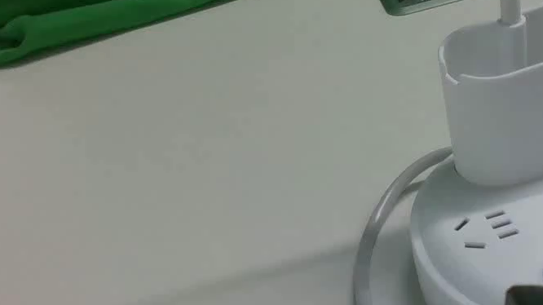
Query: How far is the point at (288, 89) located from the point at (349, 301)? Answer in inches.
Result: 7.8 in.
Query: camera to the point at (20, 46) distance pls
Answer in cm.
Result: 63.9 cm.
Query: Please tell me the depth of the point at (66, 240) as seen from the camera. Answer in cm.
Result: 42.6 cm.
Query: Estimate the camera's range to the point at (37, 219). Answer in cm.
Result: 44.9 cm.
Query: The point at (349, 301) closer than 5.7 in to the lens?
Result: No.
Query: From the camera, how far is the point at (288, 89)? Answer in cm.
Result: 49.5 cm.
